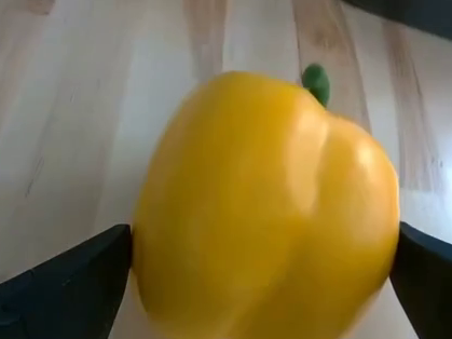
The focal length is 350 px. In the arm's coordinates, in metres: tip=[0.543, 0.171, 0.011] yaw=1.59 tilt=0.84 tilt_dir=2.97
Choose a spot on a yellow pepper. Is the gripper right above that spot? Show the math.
Yellow pepper: at (266, 219)
Spot straight below the gripper: (267, 247)
Error right in the image ≈ -0.010 m
Error up in the image ≈ -0.005 m, after correcting for the viewing angle (in raw pixels, the point is above the landing spot)
Image right, in the arm's axes = (cos(yaw), sin(yaw)) = (cos(1.59), sin(1.59)) = (-0.019, 1.000)
Image up, in the arm's axes = (-sin(yaw), cos(yaw)) = (-1.000, -0.019)
Move = error right × image right + error up × image up = -0.010 × (-0.019, 1.000) + (-0.005) × (-1.000, -0.019) = (0.005, -0.010) m
New position = tip + move = (0.543, 0.171) + (0.005, -0.010) = (0.548, 0.161) m
Length of the move = √(0.005² + (-0.010)²) = 0.011 m
Lined up (within 0.02 m)? 0.011 < 0.02, so yes
